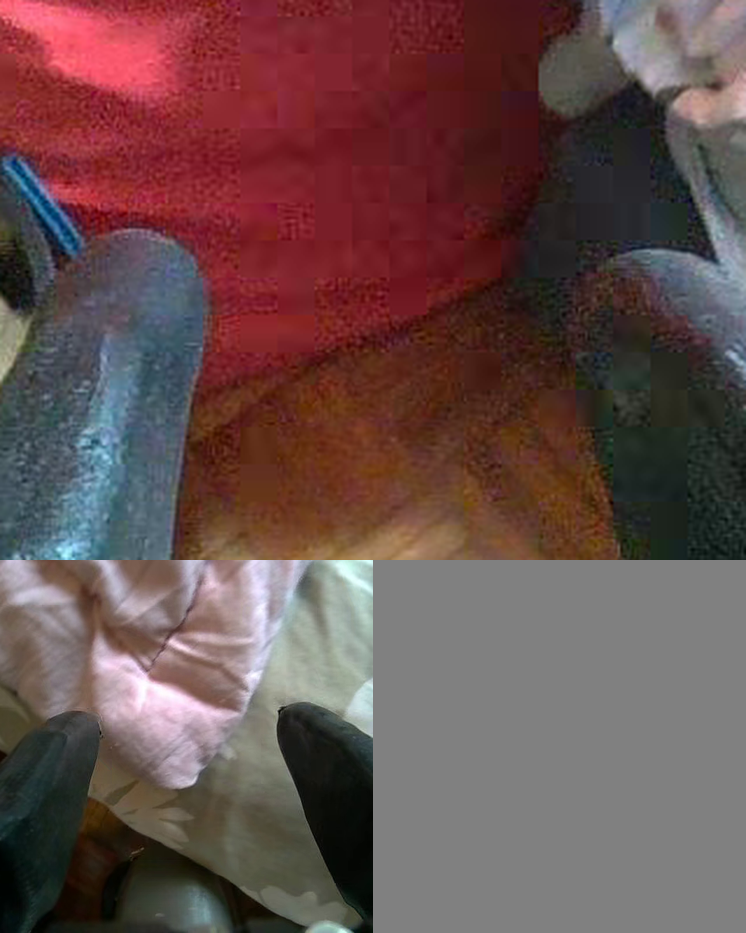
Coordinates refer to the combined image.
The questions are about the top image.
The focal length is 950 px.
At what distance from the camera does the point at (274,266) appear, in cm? Roughly 56.5 cm.
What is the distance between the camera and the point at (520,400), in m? Looks like 0.697 m.
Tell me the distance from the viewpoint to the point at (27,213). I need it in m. It's about 0.431 m away.
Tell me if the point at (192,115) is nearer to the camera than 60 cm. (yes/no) yes
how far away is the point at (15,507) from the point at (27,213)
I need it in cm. It's about 40.1 cm.
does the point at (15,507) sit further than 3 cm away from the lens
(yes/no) yes
